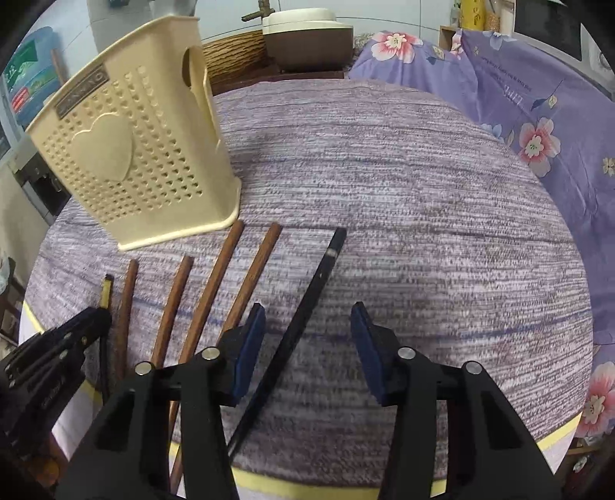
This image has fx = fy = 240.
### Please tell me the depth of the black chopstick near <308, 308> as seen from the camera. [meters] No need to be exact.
0.13 m

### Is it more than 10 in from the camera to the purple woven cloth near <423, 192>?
No

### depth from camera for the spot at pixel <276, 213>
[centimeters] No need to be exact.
18 cm

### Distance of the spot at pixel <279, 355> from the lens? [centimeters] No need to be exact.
12 cm

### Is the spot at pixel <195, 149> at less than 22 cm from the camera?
Yes

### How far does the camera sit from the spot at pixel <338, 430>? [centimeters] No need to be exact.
9 cm

